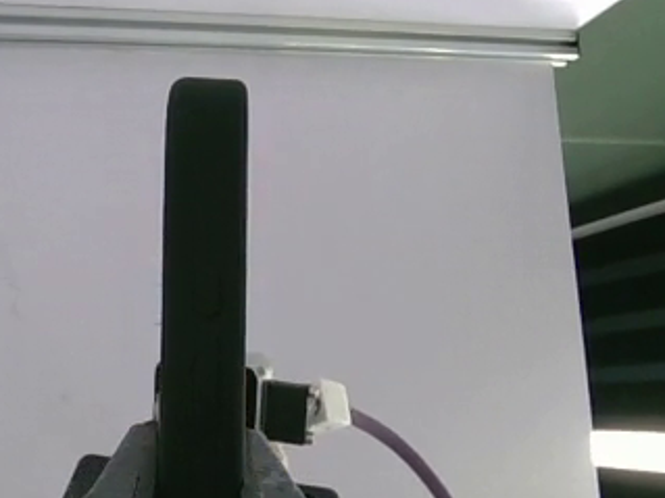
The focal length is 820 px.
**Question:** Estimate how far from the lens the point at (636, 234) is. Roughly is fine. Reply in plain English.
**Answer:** About 111 in from the camera.

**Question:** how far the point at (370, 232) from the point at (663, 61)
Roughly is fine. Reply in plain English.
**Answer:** Straight line: 58 in.

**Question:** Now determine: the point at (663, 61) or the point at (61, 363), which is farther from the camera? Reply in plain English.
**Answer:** It would be the point at (663, 61).

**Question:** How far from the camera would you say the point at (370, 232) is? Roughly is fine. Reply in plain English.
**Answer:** About 34 in.

